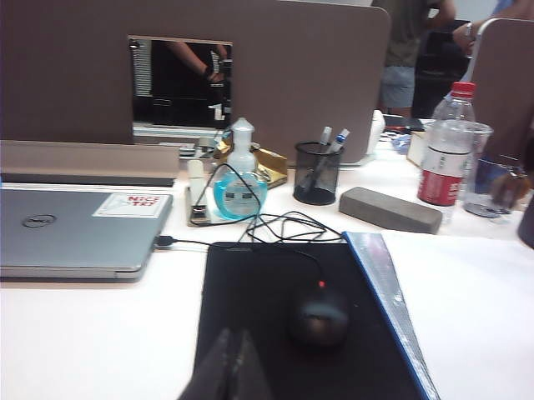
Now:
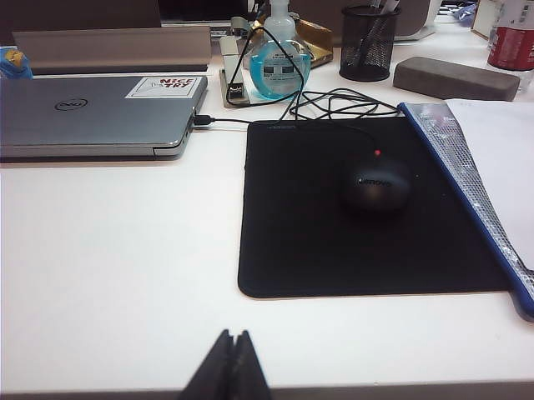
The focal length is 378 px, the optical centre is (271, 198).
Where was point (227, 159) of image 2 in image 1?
[185, 283]
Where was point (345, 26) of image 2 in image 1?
[297, 158]
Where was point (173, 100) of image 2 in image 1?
[139, 220]
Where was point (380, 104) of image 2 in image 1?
[326, 229]
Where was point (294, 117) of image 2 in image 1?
[251, 240]
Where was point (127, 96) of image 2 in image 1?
[94, 213]
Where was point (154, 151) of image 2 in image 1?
[116, 274]
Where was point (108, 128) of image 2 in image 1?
[73, 249]
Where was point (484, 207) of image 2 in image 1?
[410, 342]
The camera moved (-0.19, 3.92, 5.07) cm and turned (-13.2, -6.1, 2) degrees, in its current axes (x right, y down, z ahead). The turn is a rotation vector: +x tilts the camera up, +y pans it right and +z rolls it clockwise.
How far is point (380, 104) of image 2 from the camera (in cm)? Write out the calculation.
Match in image 1: (326, 229)
Lens distortion: small
Without the rotation = (326, 229) rotated by (13.2, 6.1, -2) degrees = (368, 138)
Disparity in y = 138 − 104 = 34 px
Pixels from centre = 138 − 198 = -60 px
Depth = (focal length × move down − pixels from centre × move ahead) / disparity = (378 × 3.92 − (-60) × 5.07) / 34 = (1481.76 − (-304.2)) / 34 = 1785.96 / 34 = 52.5 cm
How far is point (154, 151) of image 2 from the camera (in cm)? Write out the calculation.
Match in image 1: (116, 274)
Lens distortion: small
Without the rotation = (116, 274) rotated by (13.2, 6.1, -2) degrees = (165, 189)
Disparity in y = 189 − 151 = 38 px
Pixels from centre = 189 − 198 = -9 px
Depth = (focal length × move down − pixels from centre × move ahead) / disparity = (378 × 3.92 − (-9) × 5.07) / 38 = (1481.76 − (-45.63)) / 38 = 1527.39 / 38 = 40.2 cm
